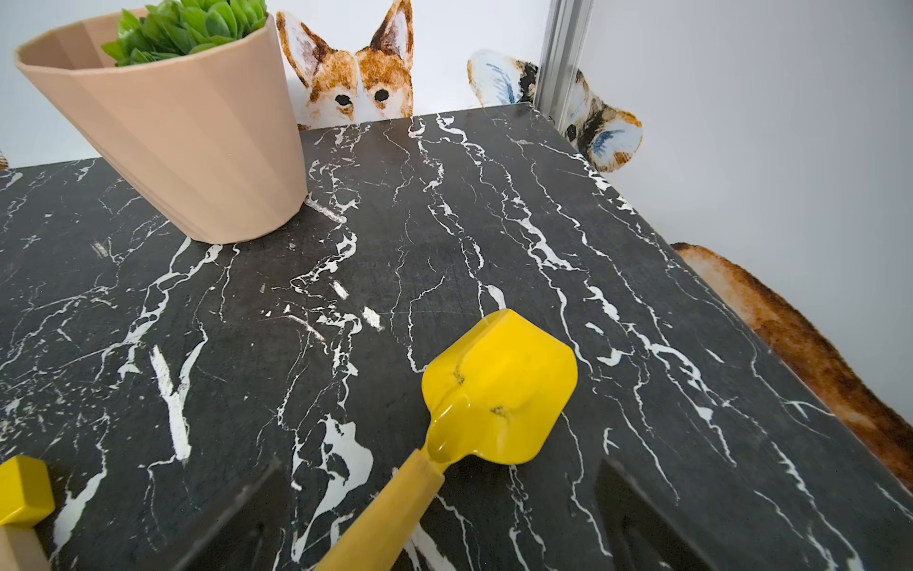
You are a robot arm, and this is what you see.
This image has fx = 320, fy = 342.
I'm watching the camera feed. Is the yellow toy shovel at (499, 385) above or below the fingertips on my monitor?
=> above
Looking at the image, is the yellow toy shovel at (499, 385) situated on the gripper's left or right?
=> right
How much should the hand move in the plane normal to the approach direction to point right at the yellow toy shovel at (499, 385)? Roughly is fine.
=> right 0.03 meters and down 0.02 meters
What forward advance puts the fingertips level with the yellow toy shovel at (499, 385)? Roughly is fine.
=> about 0.06 meters
